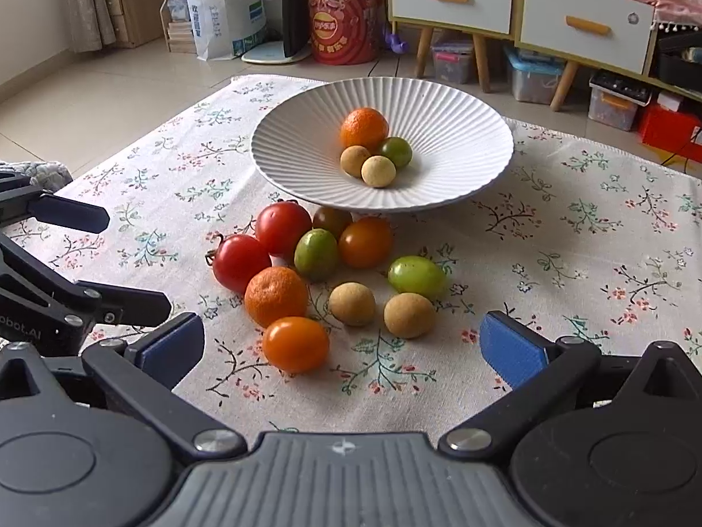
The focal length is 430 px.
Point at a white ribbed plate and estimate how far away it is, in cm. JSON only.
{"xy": [461, 142], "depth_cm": 33.8}
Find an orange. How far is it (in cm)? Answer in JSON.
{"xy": [276, 293], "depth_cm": 22.6}
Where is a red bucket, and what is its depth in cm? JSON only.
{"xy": [343, 18], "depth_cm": 128.6}
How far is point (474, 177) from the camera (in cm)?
28.6
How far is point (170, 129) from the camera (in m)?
0.446
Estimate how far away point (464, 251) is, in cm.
27.3
